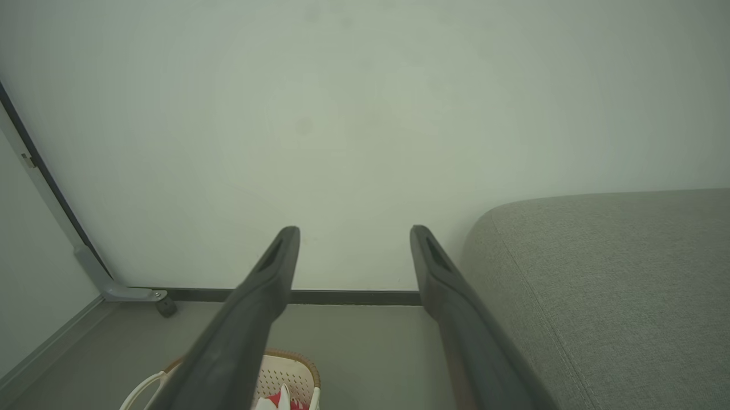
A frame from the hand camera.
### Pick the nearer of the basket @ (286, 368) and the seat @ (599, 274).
Going with the seat.

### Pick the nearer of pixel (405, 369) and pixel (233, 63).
Going with pixel (233, 63).

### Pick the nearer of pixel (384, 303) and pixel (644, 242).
Going with pixel (644, 242).

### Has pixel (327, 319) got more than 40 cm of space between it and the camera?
yes

